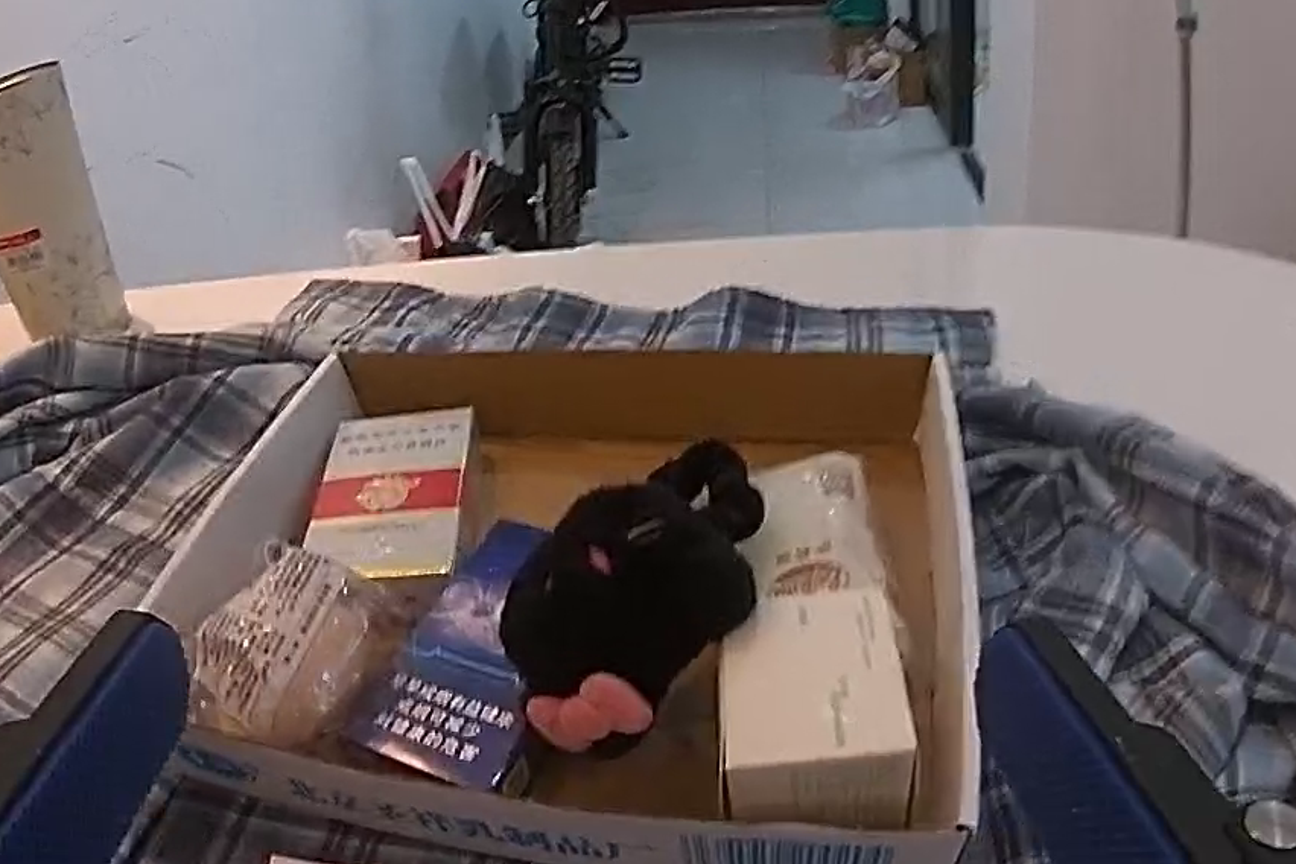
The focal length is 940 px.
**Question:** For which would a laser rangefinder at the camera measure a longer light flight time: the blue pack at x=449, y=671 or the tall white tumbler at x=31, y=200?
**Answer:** The tall white tumbler

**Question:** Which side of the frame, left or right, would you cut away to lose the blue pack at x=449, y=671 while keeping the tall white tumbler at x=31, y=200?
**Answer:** Right

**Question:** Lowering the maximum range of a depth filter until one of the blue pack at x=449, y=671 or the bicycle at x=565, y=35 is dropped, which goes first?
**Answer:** The bicycle

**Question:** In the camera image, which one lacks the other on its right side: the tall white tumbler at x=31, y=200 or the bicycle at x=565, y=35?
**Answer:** The bicycle

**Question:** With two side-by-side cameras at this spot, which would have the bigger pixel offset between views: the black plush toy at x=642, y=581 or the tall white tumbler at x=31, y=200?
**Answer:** The black plush toy

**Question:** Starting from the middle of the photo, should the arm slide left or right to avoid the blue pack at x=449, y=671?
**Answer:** Right

